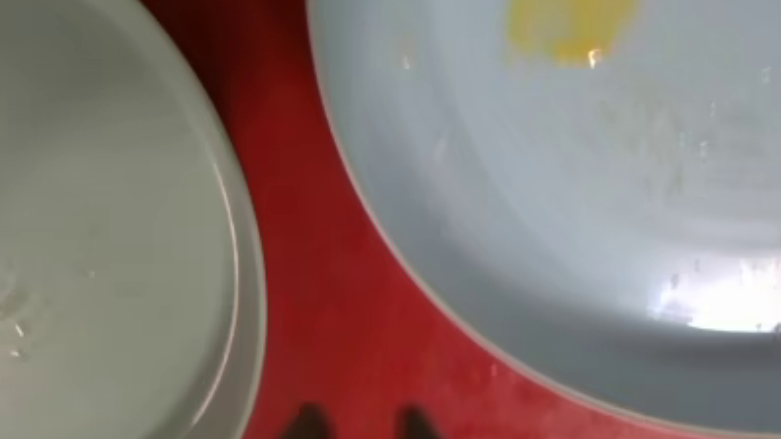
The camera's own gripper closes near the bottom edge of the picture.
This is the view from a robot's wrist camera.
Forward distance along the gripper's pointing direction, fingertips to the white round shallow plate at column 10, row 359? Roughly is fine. The white round shallow plate at column 10, row 359 is 77 mm ahead.
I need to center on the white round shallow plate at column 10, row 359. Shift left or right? Left!
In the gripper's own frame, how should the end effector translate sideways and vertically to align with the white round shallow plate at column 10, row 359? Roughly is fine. The in-plane displacement from the gripper axis to the white round shallow plate at column 10, row 359 amounts to 102 mm left and 49 mm down.
